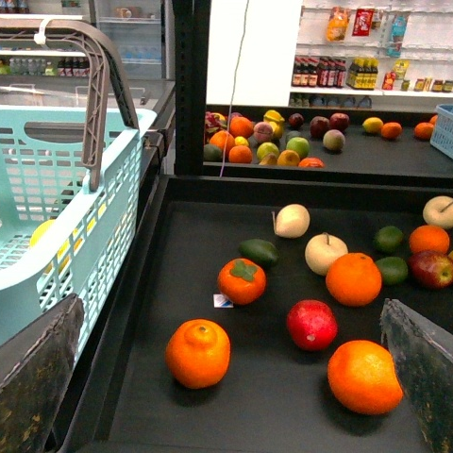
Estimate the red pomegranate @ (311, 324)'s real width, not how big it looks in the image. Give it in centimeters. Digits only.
7.6
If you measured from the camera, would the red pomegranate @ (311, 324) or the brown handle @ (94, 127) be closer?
brown handle
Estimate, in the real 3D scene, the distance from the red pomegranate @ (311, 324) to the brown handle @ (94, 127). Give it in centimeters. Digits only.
44.1
